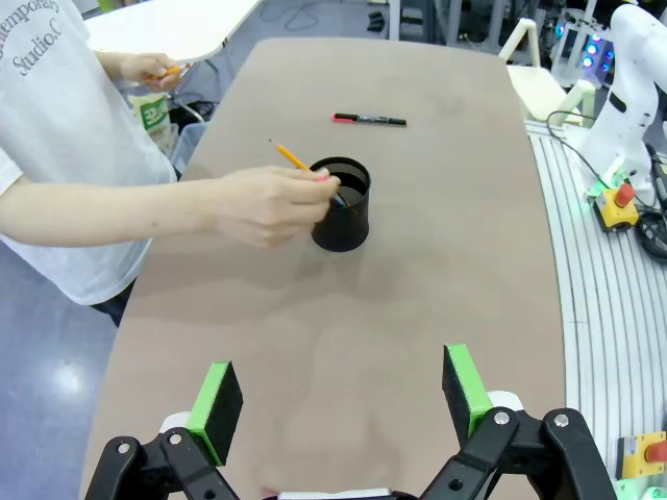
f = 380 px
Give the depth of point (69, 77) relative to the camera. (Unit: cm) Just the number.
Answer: 43.5
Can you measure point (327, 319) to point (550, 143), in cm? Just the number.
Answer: 73.0
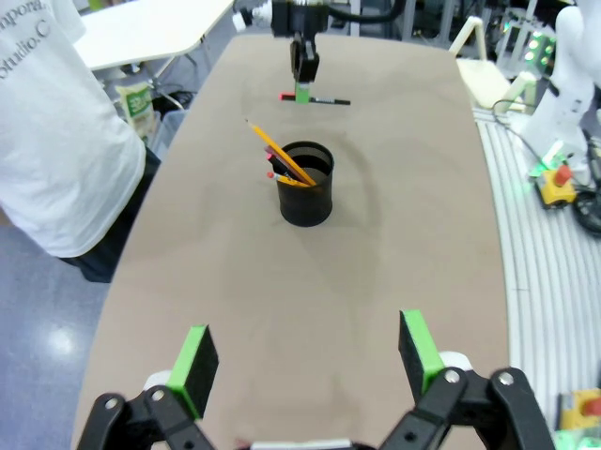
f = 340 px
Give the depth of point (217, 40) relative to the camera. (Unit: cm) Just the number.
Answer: 268.7
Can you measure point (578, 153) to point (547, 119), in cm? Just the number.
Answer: 14.7
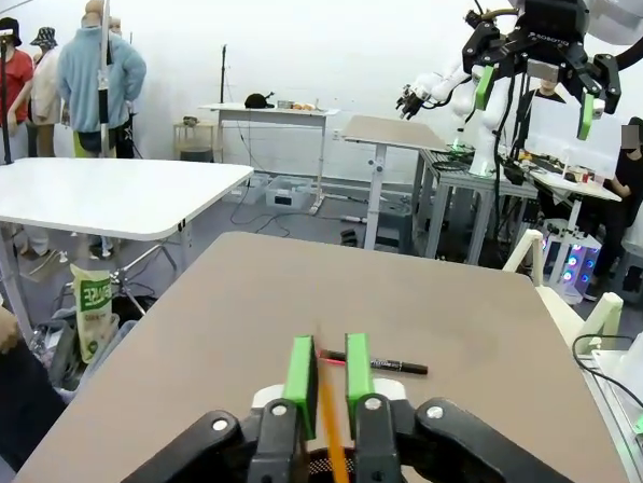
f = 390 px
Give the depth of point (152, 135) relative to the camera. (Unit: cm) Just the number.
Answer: 410.1
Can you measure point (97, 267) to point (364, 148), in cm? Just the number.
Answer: 276.5
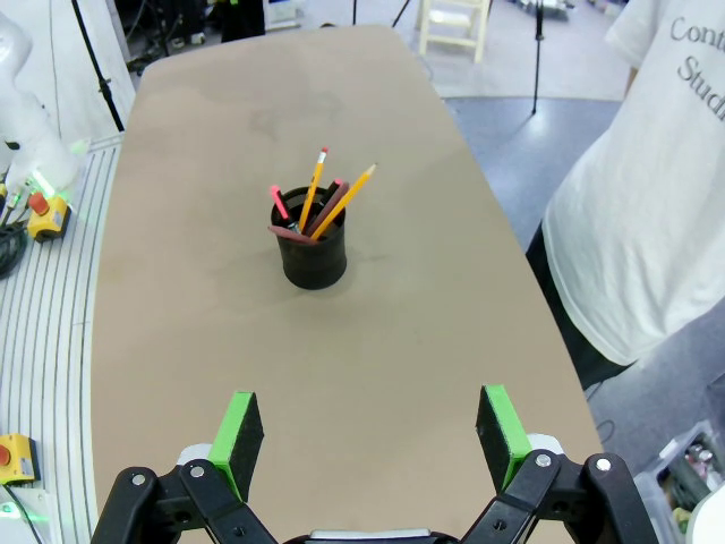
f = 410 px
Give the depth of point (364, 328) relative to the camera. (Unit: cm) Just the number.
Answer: 48.5
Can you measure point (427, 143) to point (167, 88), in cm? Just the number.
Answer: 55.2
